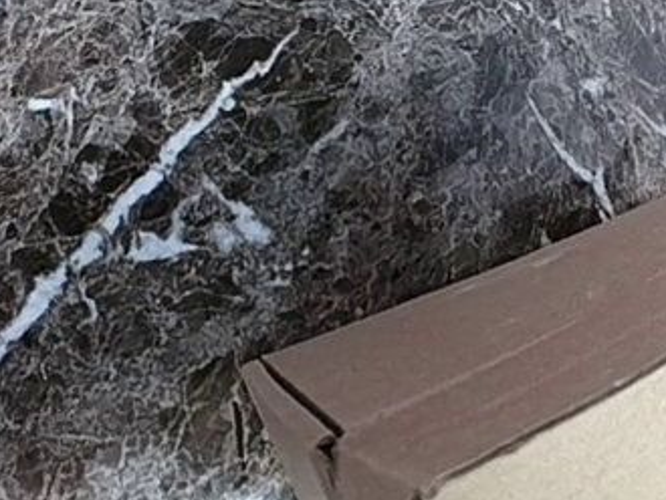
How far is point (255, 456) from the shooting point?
0.202 meters

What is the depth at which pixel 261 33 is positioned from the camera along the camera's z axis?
222 millimetres

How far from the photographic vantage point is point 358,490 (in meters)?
0.106

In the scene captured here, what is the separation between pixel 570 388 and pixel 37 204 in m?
0.151

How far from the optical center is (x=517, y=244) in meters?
0.247

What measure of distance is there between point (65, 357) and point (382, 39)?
0.151m

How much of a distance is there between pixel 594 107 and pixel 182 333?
0.625 feet

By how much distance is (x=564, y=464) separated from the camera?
0.121 metres

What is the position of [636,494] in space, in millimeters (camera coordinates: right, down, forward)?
(62, 52, 127)

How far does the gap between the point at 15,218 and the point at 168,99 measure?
0.060m

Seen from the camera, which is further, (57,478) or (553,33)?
(553,33)

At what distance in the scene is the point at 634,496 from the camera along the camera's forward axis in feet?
0.418

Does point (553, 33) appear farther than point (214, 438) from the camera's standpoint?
Yes

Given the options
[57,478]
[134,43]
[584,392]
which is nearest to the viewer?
[584,392]

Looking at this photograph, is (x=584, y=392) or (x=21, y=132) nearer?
(x=584, y=392)

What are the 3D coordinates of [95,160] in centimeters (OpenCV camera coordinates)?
(-7.1, -2.6, 19.6)

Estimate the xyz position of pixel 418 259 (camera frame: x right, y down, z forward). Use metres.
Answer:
(0.029, 0.003, 0.232)

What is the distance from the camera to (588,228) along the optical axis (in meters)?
0.262

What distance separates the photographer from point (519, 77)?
260 mm

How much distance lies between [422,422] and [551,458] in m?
0.027

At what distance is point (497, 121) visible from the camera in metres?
0.252

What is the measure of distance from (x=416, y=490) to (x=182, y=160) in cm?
14.1

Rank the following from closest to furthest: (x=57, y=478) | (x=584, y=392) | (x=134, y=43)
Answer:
(x=584, y=392) < (x=57, y=478) < (x=134, y=43)
